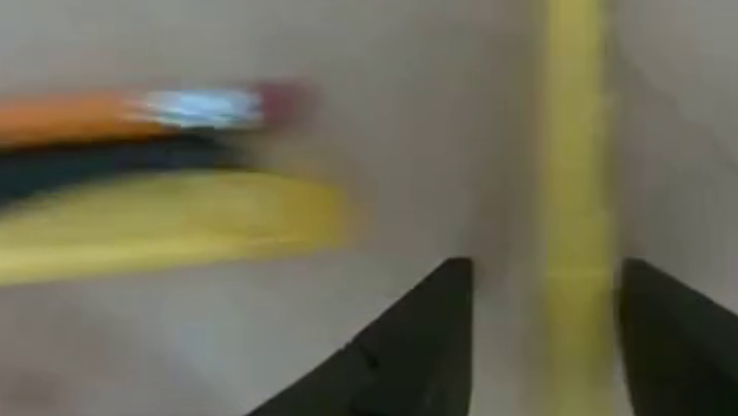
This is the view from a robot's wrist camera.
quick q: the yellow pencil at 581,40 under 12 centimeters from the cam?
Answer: Yes.
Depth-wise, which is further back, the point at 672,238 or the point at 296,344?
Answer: The point at 296,344.
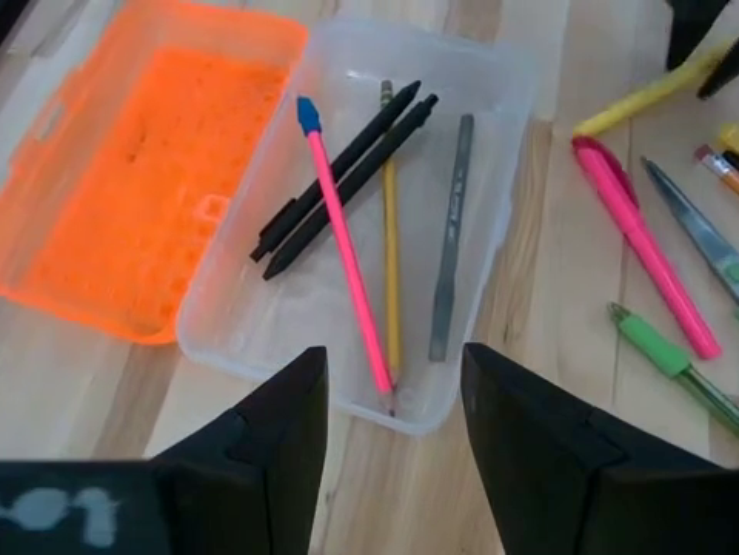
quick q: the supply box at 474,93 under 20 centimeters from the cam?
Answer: No.
